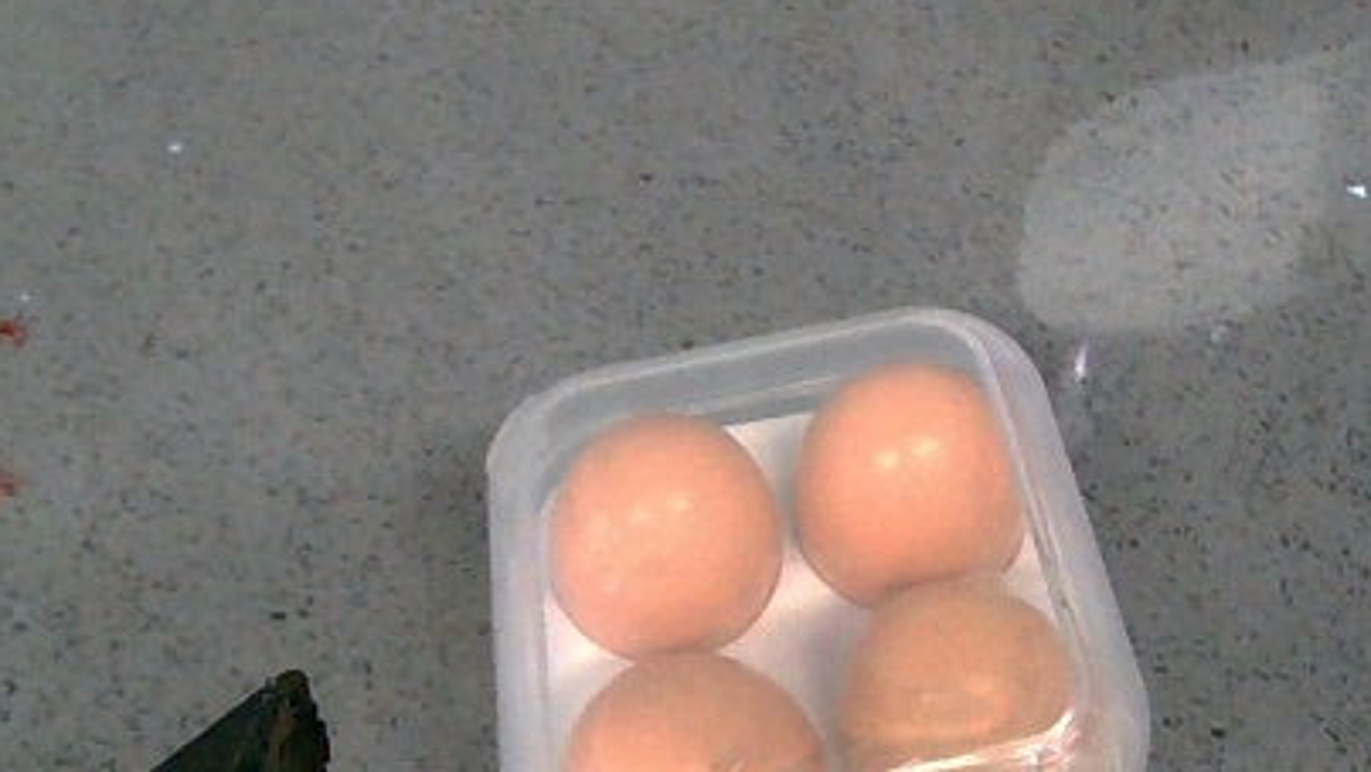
**Question:** If this photo were printed as a transparency, would the topmost egg at (903, 488) appear on the left or right when viewed face-up?
**Answer:** Right

**Question:** With x increasing rightward, is the step dx from the image centre to the topmost egg at (903, 488) positive?
**Answer:** Yes

